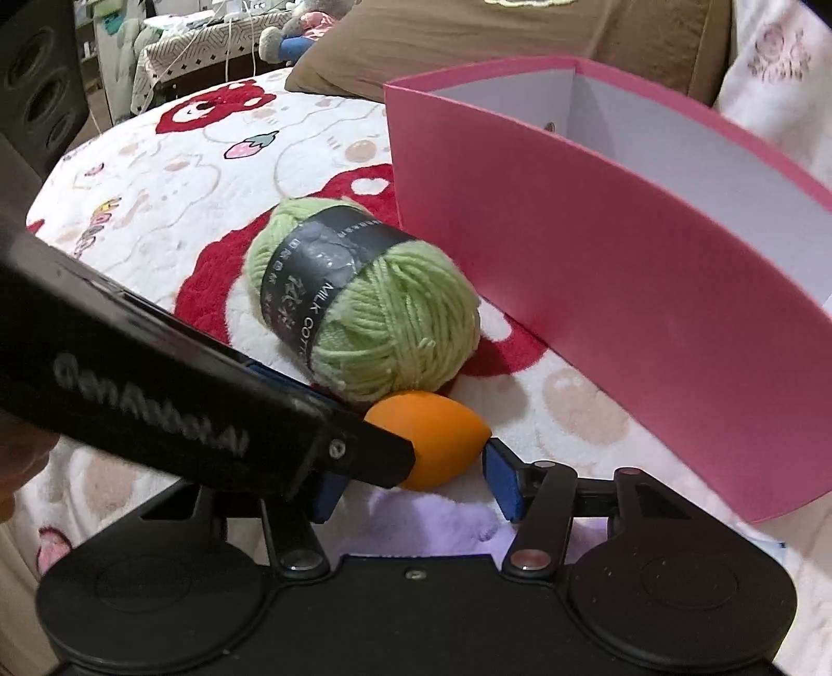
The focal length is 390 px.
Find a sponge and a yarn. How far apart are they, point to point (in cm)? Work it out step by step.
Sponge: pixel (442, 442), depth ≈ 12.1 cm
Yarn: pixel (386, 322), depth ≈ 14.1 cm
Gap in the image plane ≈ 4.5 cm
Depth gap = 14.1 - 12.1 = 2.0 cm
Straight-line distance = √(gap in the image plane² + depth gap²) = √(4.5² + 2.0²) = 4.9 cm
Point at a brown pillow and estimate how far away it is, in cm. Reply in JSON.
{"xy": [519, 47], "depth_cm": 28.1}
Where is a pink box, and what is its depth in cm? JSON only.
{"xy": [623, 286], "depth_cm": 13.2}
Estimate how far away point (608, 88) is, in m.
0.23
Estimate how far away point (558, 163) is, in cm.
12.2
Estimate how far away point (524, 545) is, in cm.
6.2
